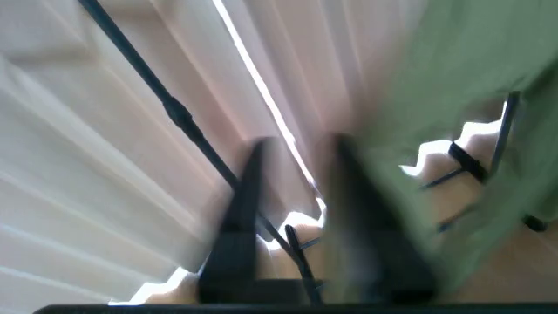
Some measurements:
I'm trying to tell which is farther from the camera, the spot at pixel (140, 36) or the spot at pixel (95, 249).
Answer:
the spot at pixel (95, 249)
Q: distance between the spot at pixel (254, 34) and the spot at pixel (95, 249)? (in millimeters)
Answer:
880 mm
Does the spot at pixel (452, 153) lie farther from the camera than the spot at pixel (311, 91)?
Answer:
yes
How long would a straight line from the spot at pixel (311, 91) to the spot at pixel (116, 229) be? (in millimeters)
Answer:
744 mm
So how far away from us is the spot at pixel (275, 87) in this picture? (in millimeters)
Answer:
699 mm
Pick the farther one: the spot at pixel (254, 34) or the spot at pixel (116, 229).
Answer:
the spot at pixel (116, 229)
